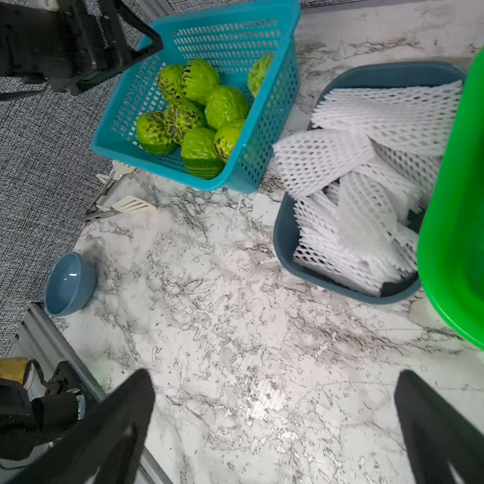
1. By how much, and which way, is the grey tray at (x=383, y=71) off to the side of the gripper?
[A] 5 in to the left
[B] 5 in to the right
B
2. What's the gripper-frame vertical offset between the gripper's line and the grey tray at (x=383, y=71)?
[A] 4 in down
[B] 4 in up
B
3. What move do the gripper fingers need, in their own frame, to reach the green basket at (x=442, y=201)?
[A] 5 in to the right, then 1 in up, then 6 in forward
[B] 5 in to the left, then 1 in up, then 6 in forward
A
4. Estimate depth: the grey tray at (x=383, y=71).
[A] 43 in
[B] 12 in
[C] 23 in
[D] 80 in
B
